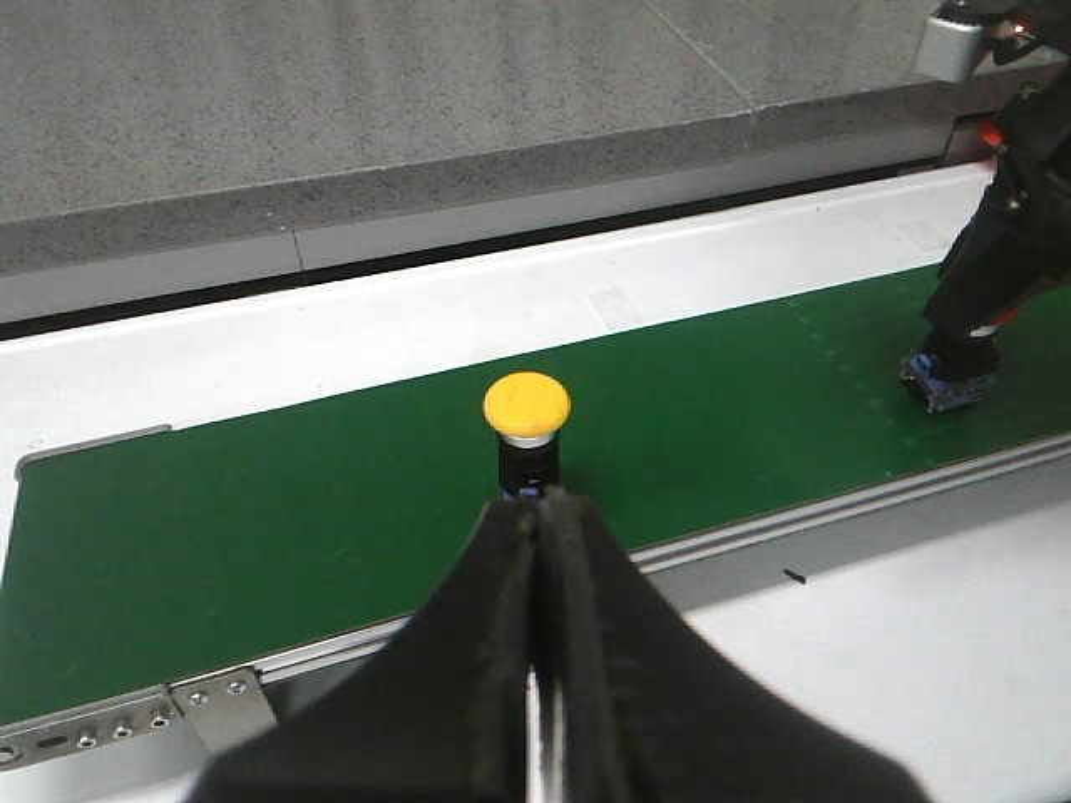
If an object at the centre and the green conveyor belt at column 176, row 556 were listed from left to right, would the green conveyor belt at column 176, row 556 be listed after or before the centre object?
before
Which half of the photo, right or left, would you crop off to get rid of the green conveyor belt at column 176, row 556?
left
